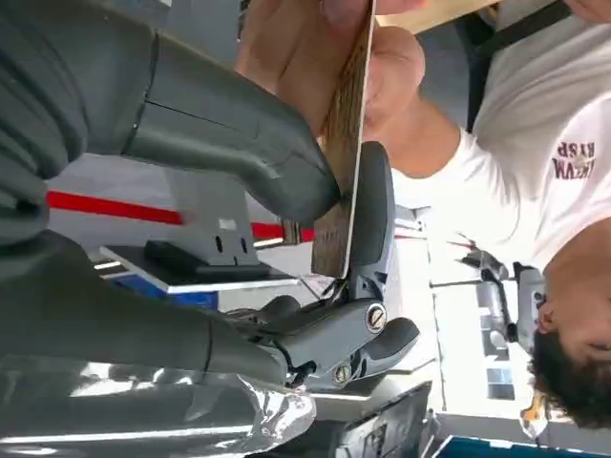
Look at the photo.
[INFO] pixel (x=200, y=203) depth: 47 in.
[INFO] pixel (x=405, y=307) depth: 199 in.
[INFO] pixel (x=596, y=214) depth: 26 in.
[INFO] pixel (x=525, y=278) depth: 62 in.
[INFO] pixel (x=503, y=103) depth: 28 in.
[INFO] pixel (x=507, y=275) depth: 67 in.
